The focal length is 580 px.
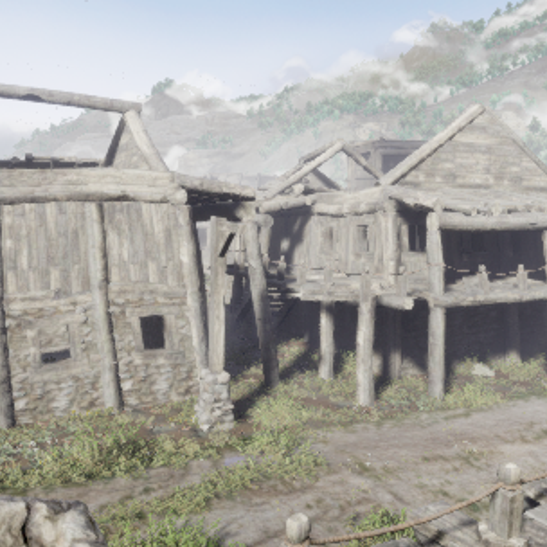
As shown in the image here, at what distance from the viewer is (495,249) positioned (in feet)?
67.1

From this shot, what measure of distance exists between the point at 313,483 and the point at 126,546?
3610 millimetres

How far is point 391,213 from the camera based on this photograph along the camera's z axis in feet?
61.1

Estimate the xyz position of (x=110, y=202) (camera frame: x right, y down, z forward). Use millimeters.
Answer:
(-4136, -1839, 14211)

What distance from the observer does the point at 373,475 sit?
446 inches

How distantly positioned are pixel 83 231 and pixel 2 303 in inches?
97.3

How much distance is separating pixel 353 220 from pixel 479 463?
9934mm

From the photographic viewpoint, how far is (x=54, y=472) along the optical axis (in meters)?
10.7

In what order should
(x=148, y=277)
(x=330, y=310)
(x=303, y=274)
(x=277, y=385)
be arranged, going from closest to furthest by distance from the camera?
(x=148, y=277) → (x=277, y=385) → (x=330, y=310) → (x=303, y=274)

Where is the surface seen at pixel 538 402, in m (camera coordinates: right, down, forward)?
(6.87, 3.24, 15.97)

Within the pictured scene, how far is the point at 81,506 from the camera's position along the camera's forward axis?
371 centimetres

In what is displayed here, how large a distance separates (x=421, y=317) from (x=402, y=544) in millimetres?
13421

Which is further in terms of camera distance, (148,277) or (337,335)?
(337,335)

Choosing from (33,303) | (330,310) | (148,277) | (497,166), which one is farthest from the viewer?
(497,166)

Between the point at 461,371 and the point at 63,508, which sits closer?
the point at 63,508

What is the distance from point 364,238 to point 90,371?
33.9 ft

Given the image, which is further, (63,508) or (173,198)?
(173,198)

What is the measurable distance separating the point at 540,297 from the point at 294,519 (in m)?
15.5

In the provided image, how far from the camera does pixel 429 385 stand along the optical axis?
16.7 m

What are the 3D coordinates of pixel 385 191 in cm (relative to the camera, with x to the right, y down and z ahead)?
(356, -271, 1852)

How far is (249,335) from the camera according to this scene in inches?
921

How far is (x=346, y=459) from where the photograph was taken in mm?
11925

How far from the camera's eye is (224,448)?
12.3m
